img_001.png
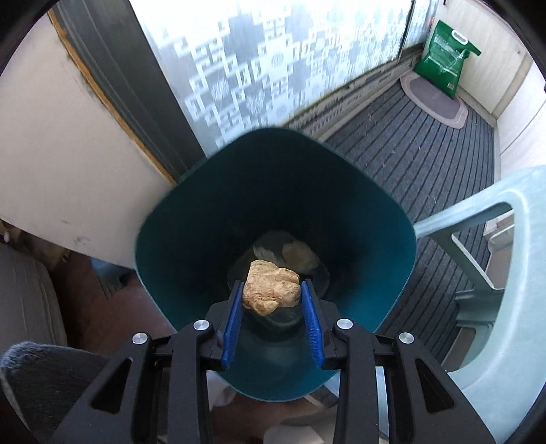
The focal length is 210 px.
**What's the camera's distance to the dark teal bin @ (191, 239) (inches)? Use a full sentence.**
In camera coordinates, the dark teal bin @ (191, 239) has a depth of 10.3 inches.

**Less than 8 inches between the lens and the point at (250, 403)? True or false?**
False.

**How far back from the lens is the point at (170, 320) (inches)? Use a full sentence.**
The distance between the lens and the point at (170, 320) is 6.0 inches.

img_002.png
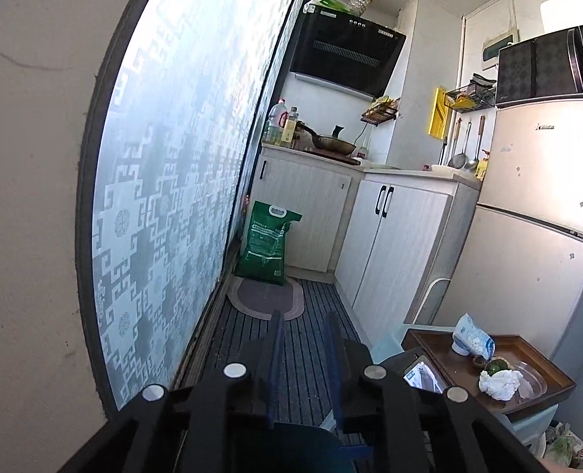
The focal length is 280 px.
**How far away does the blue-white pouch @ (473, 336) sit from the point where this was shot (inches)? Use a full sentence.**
The distance between the lens and the blue-white pouch @ (473, 336) is 12.2 inches.

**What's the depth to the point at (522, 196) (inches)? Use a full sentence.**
The distance between the lens and the point at (522, 196) is 17.9 inches.

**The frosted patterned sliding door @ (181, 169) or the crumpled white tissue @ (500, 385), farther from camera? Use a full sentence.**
Of the frosted patterned sliding door @ (181, 169) and the crumpled white tissue @ (500, 385), the more remote from the camera is the frosted patterned sliding door.

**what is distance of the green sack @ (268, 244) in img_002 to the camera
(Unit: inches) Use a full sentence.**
The distance from the camera to the green sack @ (268, 244) in img_002 is 58.0 inches.

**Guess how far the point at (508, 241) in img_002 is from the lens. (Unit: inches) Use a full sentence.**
The estimated depth of the point at (508, 241) in img_002 from the camera is 19.2 inches.

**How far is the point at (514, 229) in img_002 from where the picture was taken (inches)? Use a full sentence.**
The point at (514, 229) in img_002 is at a depth of 18.5 inches.

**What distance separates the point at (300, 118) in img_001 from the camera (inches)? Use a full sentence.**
The point at (300, 118) in img_001 lies at roughly 16.2 inches from the camera.

